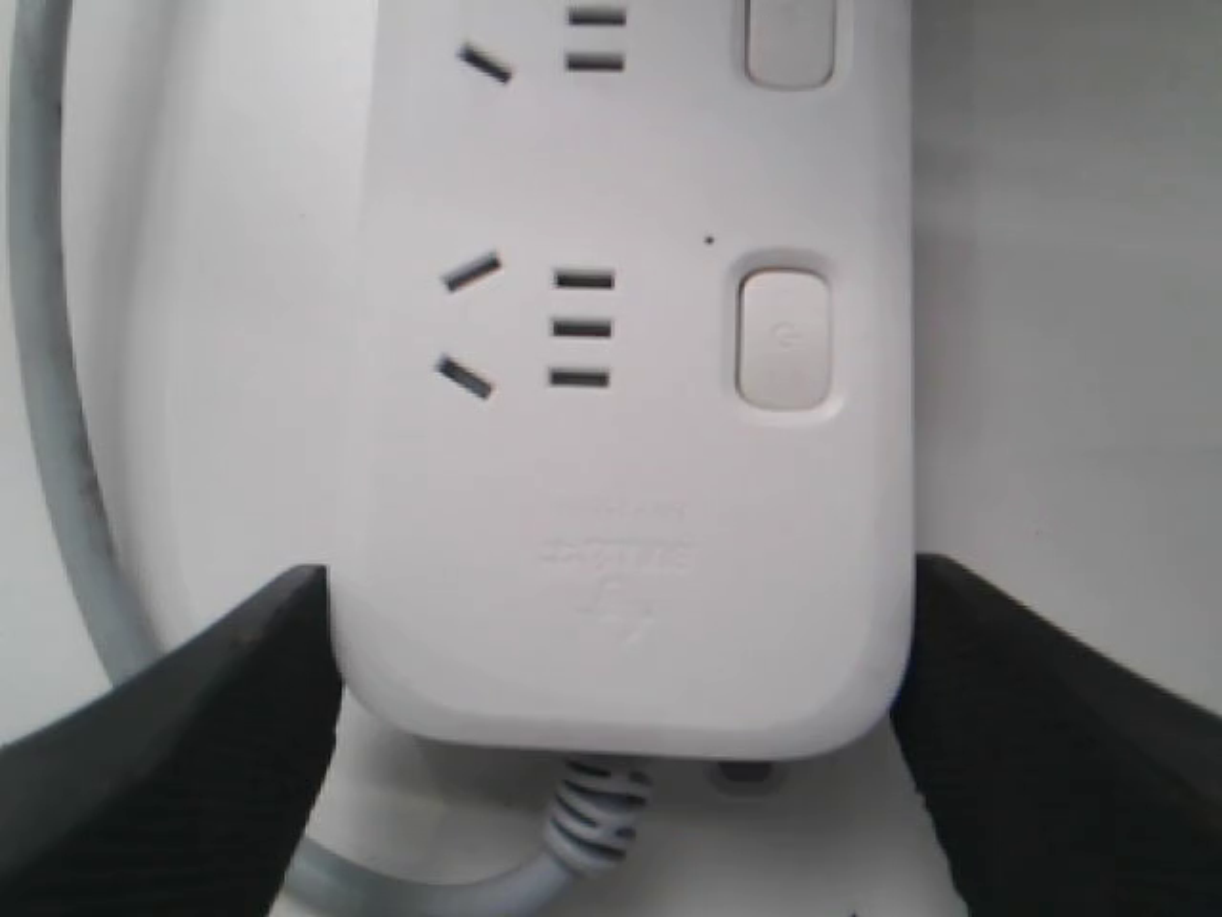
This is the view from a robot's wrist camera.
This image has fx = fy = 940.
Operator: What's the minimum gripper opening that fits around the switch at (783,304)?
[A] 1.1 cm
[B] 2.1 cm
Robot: A
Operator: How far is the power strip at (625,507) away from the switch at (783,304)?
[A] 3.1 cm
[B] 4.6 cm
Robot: A
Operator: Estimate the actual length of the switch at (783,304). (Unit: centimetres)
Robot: 1.7 cm.
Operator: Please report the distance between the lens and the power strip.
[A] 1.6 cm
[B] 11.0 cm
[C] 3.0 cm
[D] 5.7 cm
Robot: B
